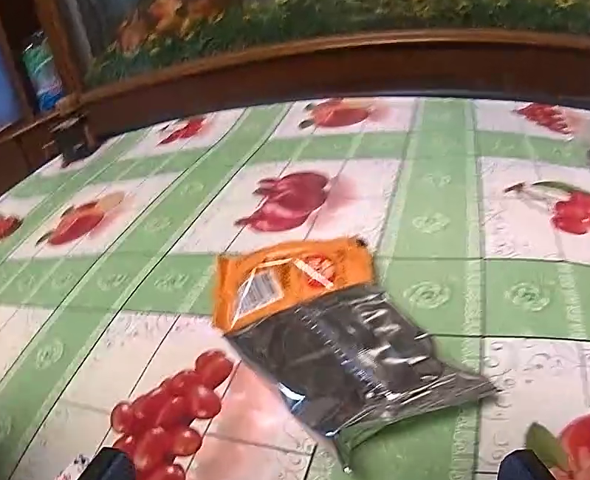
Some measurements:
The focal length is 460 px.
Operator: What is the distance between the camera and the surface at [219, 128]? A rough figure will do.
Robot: 52 centimetres
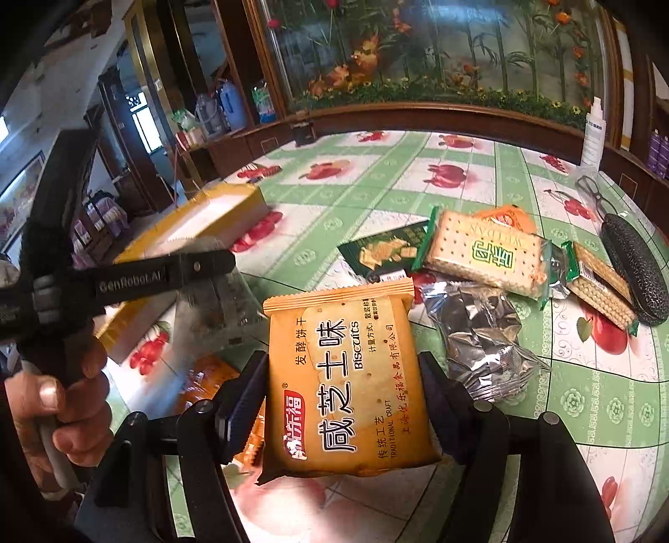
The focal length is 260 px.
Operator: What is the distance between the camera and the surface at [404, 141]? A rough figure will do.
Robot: 47 centimetres
